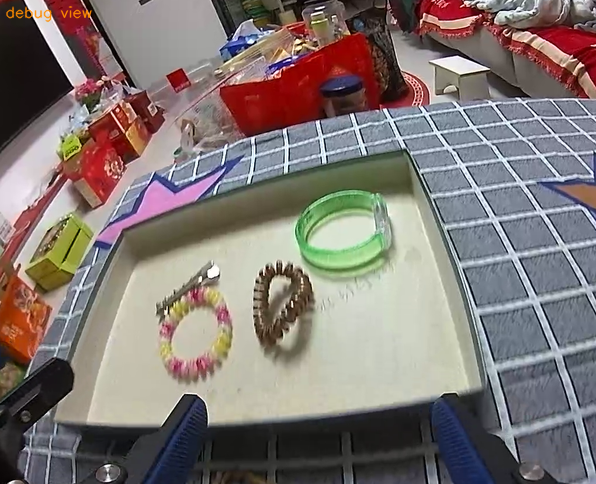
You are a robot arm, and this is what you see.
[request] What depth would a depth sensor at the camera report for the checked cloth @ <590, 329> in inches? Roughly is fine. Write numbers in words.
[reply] six inches
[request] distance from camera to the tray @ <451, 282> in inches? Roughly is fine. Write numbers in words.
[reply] eight inches
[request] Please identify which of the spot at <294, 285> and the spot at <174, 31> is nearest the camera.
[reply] the spot at <294, 285>
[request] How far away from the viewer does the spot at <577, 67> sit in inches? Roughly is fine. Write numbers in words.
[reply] twenty-nine inches
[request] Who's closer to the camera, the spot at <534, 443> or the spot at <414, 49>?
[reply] the spot at <534, 443>
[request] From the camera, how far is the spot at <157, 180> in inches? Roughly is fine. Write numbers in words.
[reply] nineteen inches
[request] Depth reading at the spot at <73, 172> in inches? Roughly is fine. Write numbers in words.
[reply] seventy-four inches
